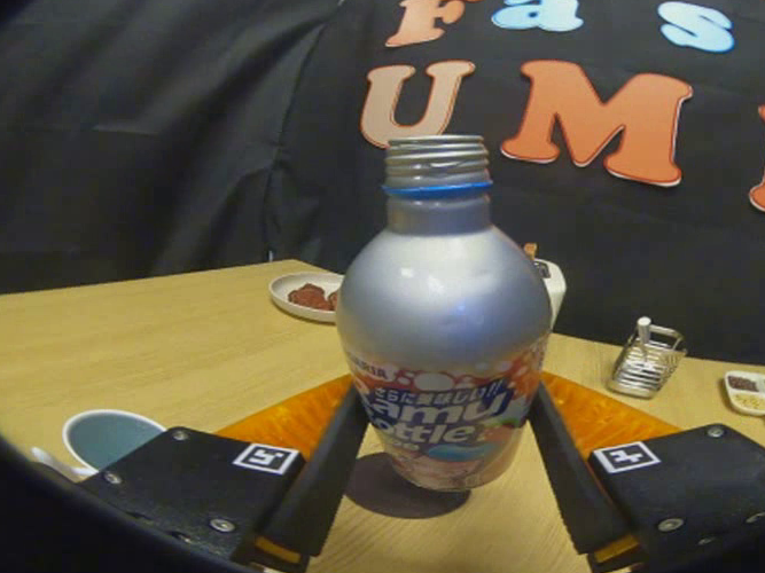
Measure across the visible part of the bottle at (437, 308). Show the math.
Real size ≈ 6.4 cm
Opposite edges: (341, 284), (549, 338)
Apparent size = sqrt((549 - 341)^2 + (338 - 284)^2) = 215 px
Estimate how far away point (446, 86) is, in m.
0.81
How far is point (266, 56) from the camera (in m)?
0.85
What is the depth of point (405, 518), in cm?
19.6
